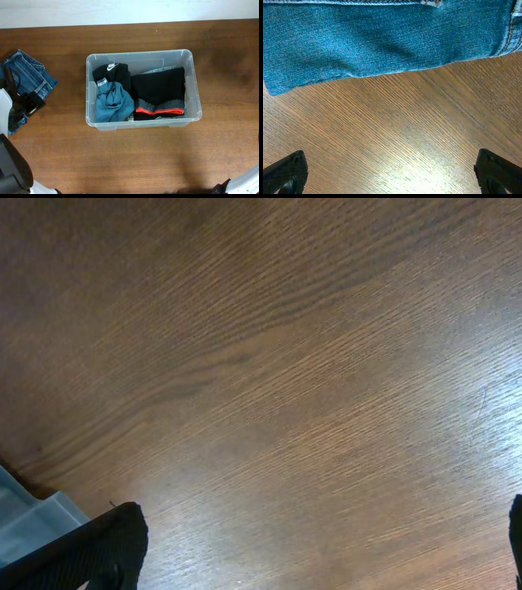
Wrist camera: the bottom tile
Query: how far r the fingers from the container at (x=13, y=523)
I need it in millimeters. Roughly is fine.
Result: 350mm
